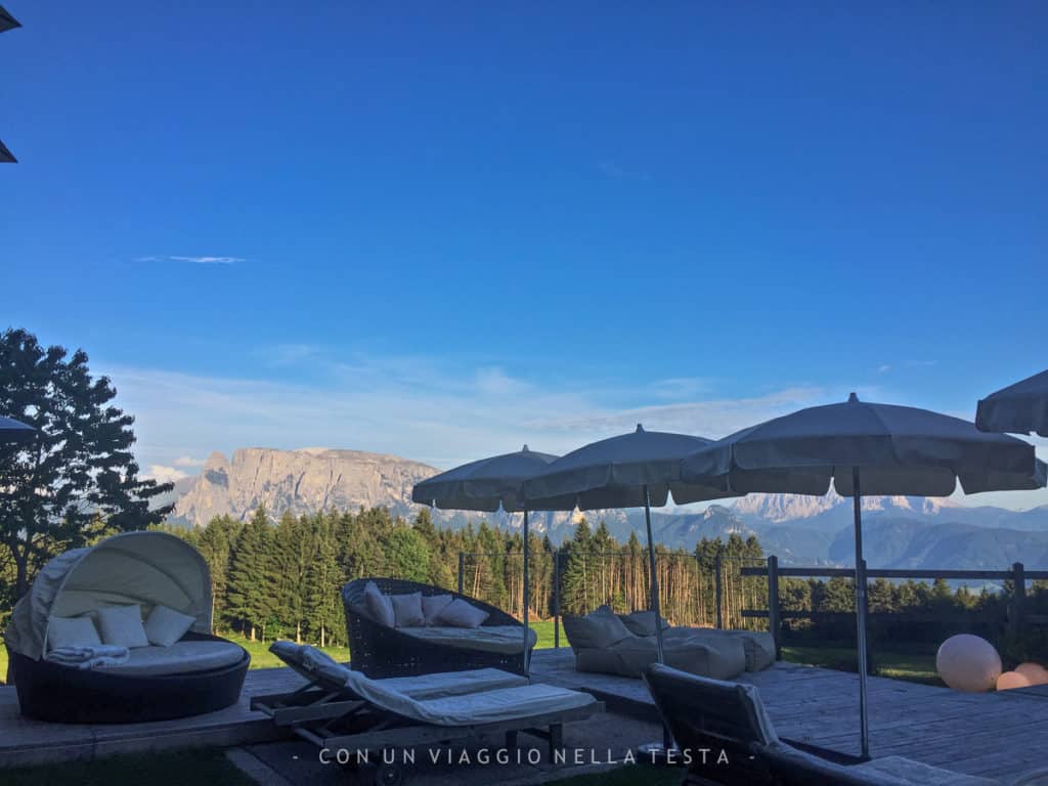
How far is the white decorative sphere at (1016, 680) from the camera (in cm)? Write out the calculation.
Edges: (995, 686), (1031, 681)
Real size ≈ 34.1 cm
Apparent size = √((1031 - 995)² + (686 - 681)²) = 36 px
Focal length ≈ 790 px
Depth = focal length · real size / apparent size = 790 · 34.1 / 36 = 748.3 cm
